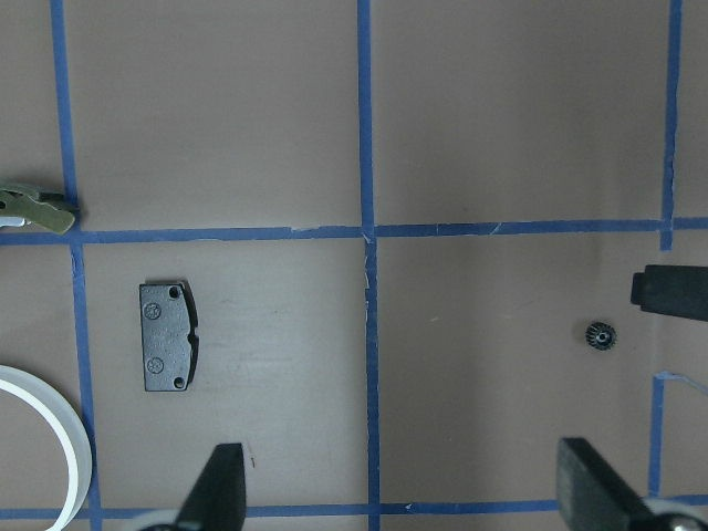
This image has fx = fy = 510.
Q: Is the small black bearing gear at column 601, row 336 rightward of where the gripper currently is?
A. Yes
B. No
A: A
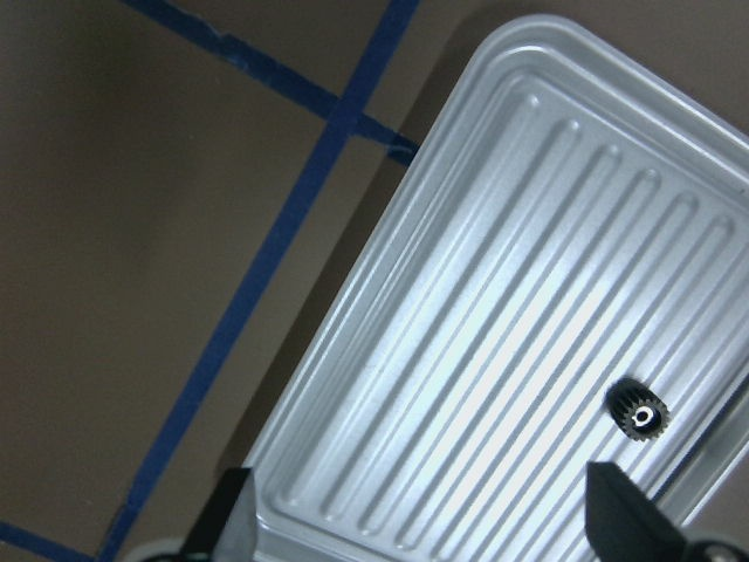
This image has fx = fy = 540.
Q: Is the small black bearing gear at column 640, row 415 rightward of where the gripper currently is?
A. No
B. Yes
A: B
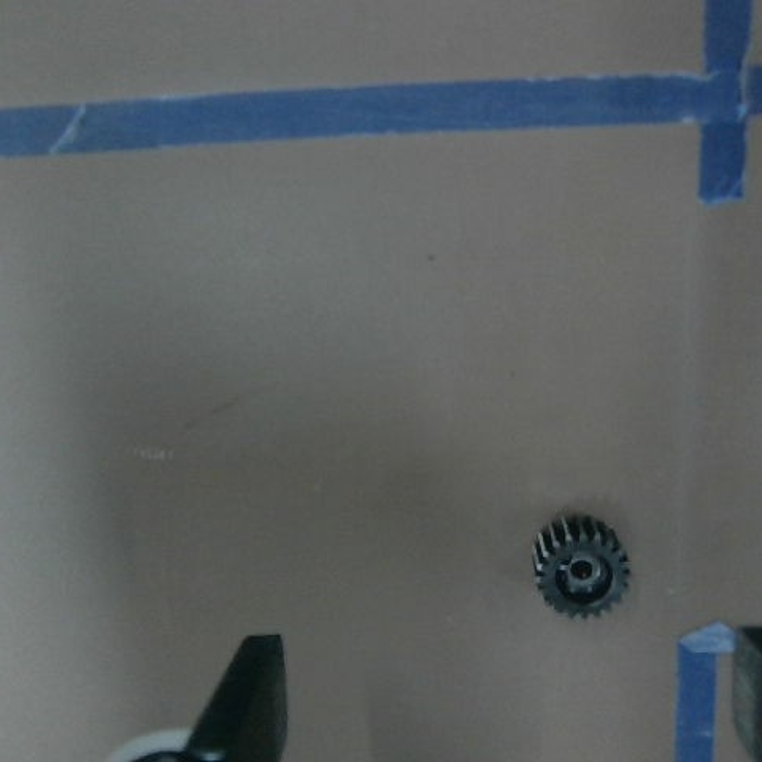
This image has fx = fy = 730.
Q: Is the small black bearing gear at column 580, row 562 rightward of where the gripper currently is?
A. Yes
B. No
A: A
